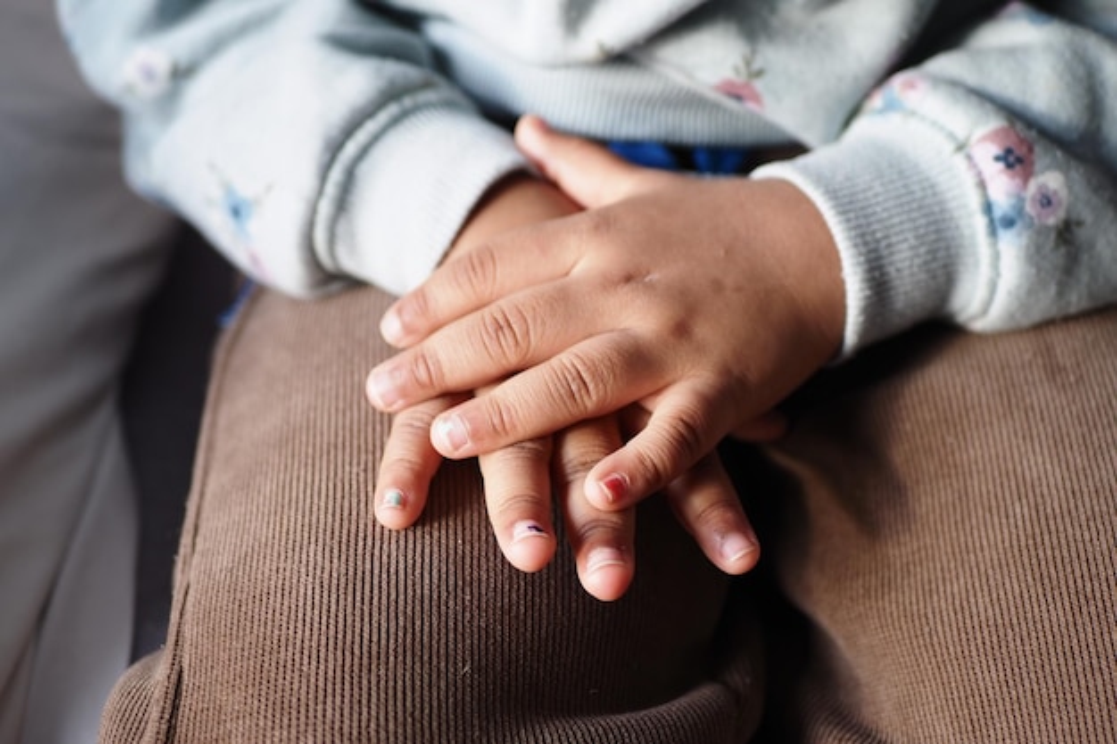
distance from the point at x=479, y=334 to the ribbed cuff at x=898, y=225	0.13 m.
camera range to the ribbed cuff at x=898, y=225	0.52 m.
the point at x=479, y=334 range from camera	0.49 m.
